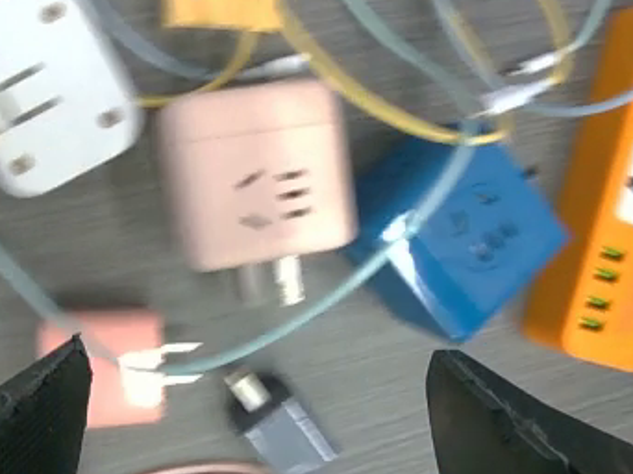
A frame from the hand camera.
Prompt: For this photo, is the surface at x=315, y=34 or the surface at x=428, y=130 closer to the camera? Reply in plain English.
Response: The surface at x=428, y=130.

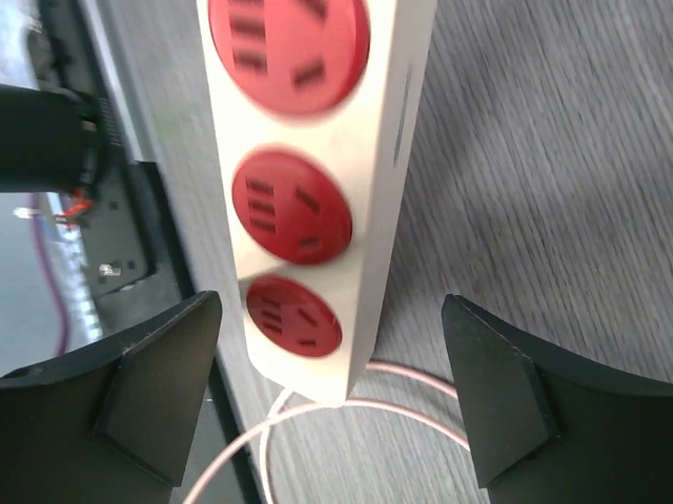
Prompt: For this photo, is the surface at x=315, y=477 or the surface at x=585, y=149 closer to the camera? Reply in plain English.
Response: The surface at x=585, y=149.

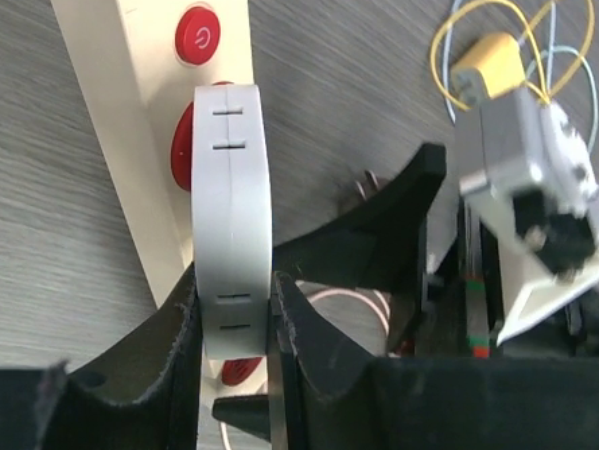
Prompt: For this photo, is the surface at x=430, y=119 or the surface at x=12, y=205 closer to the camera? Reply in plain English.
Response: The surface at x=12, y=205.

